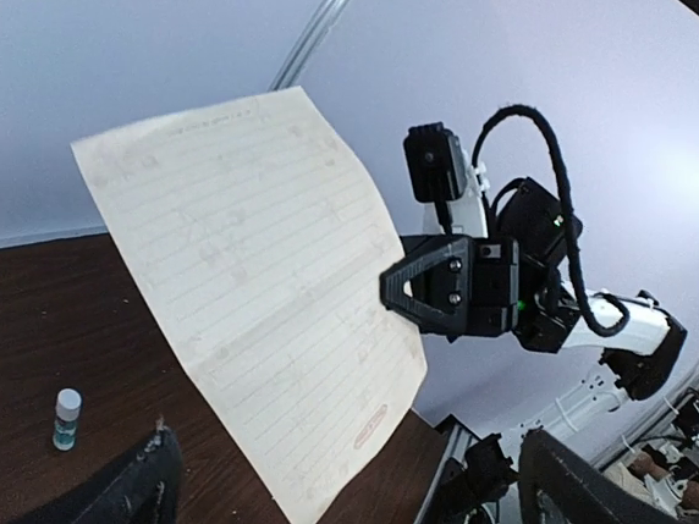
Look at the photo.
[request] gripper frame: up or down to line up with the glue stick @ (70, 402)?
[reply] down
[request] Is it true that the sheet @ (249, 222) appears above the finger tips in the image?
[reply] yes
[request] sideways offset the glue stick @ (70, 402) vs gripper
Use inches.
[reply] left by 10.1
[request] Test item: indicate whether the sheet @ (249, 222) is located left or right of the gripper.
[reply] left
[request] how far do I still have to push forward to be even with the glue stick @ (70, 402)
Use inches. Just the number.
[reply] 6.0
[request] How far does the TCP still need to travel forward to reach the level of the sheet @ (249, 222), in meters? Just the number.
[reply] 0.083
